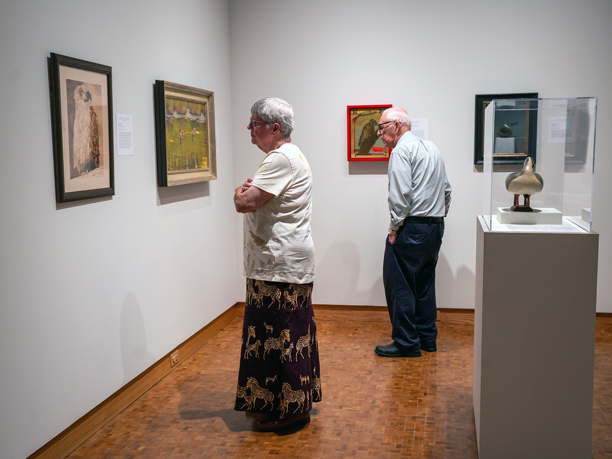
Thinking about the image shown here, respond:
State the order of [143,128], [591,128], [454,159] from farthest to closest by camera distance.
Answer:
[454,159]
[143,128]
[591,128]

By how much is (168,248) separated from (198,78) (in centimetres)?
140

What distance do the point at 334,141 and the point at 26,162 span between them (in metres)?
2.91

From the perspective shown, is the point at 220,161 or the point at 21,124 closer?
the point at 21,124

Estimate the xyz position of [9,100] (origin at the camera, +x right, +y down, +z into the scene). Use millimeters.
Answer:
(-1266, -551, 2342)

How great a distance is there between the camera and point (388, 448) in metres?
2.73

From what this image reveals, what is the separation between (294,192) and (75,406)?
156cm

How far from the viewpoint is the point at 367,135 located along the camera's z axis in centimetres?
479

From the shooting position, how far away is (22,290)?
2.44 m

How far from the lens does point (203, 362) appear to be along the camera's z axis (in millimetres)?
3986

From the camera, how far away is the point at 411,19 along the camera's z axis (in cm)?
463

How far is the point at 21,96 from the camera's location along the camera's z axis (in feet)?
7.89

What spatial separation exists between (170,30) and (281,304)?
214 centimetres

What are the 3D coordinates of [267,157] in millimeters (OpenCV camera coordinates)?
(-199, -373, 2822)

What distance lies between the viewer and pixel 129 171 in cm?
328

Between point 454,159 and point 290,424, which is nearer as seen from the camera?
point 290,424

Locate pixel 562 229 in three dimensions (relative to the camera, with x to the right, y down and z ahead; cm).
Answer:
(110, 0, 233)

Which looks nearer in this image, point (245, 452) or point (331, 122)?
point (245, 452)

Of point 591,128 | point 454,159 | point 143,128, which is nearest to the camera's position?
point 591,128

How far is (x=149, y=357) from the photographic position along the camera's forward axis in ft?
11.6

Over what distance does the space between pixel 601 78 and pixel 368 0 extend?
2.02m

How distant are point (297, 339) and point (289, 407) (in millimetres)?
363

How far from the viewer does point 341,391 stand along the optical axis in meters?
3.44
